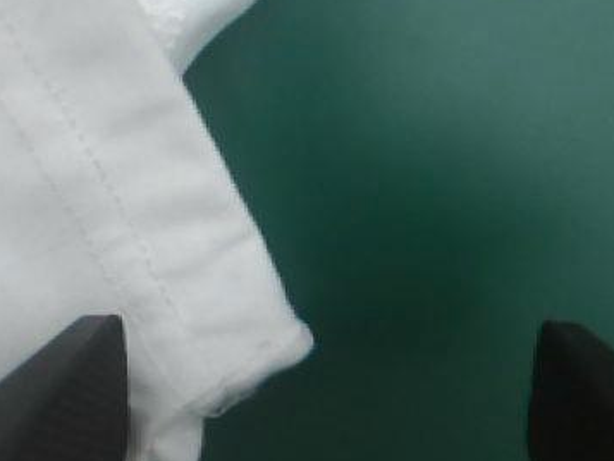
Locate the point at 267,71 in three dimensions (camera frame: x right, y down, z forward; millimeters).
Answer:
(-7, -27, 141)

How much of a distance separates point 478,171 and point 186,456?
0.07 meters

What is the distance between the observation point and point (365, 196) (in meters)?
0.15

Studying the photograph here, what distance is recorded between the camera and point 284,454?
6.23 inches

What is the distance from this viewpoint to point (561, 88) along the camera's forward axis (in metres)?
0.14

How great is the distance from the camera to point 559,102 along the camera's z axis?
5.64 inches

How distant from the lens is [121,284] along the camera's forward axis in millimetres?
124

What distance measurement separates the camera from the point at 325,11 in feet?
0.46

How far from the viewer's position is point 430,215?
0.486 ft

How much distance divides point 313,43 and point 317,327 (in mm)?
50

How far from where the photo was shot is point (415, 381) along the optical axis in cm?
15.6

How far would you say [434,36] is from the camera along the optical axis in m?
0.14

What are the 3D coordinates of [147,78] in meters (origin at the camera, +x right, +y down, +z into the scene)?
(-0.022, -0.021, 0.114)

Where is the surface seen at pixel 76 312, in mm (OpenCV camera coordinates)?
(-33, 12, 124)

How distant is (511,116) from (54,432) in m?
0.09

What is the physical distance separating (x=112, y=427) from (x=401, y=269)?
0.06 meters

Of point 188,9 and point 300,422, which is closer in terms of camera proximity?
point 188,9

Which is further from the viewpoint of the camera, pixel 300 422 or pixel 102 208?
pixel 300 422

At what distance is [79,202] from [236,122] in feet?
0.11

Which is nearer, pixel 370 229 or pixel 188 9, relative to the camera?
pixel 188 9

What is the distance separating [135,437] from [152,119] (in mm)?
49
